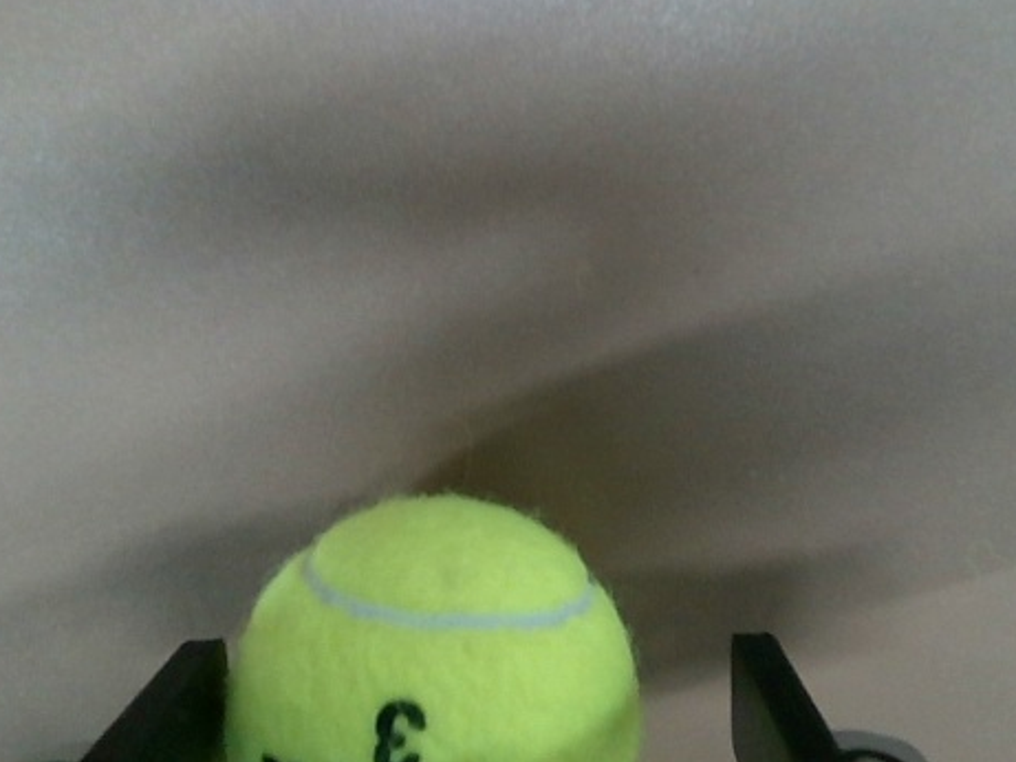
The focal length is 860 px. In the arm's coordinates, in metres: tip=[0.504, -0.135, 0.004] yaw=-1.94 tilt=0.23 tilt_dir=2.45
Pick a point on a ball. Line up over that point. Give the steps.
Ball: at (435, 686)
Where the gripper would land: (489, 619)
Error right in the image ≈ -0.001 m
Error up in the image ≈ 0.027 m (measured parallel to the ground, though from here the point appears below the landing spot)
Image right, in the arm's axes = (cos(yaw), sin(yaw)) = (cos(-1.94), sin(-1.94)) = (-0.361, -0.933)
Image up, in the arm's axes = (-sin(yaw), cos(yaw)) = (0.933, -0.361)
Move = error right · image right + error up · image up = -0.001 · (-0.361, -0.933) + 0.027 · (0.933, -0.361) = (0.026, -0.009) m
Goal = tip + move = (0.504, -0.135) + (0.026, -0.009) = (0.530, -0.144) m
Length of the move = √(0.026² + (-0.009)²) = 0.028 m
Lined up already (within 0.02 m)? 0.028 ≥ 0.02, so no
